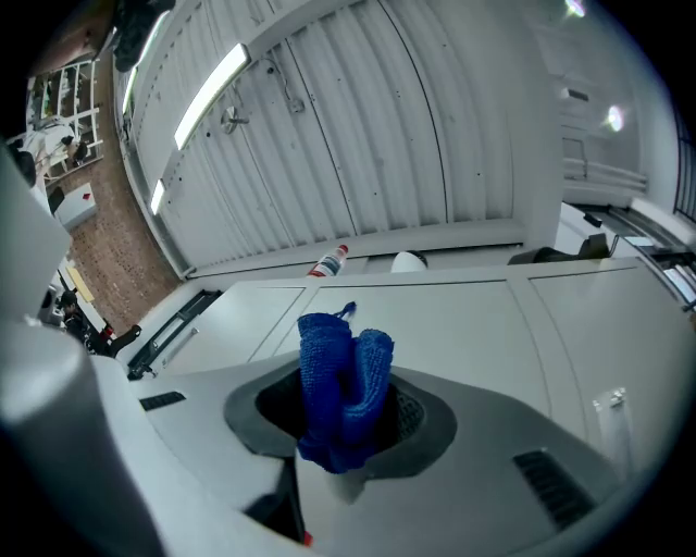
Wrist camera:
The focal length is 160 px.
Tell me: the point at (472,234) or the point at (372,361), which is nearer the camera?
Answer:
The point at (372,361) is in front.
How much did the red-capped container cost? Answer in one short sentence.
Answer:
I can't tell its price from the photo.
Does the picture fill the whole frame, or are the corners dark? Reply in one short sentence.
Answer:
The corners are dark, as the view is rounded like that of a fisheye lens.
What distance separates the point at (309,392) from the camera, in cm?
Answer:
Somewhere near 6.5 cm.
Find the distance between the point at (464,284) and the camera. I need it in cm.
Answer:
Around 17.1 cm.
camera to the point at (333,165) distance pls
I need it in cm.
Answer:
It's about 110.6 cm away.
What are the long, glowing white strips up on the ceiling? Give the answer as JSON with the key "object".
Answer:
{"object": "ceiling lights"}
